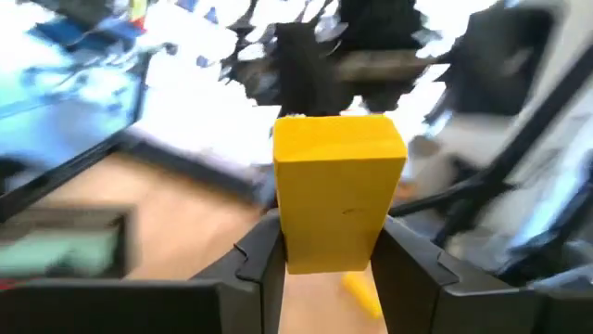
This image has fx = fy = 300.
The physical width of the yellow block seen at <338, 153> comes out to 3 centimeters.
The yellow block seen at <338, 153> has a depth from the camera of 7 centimeters.
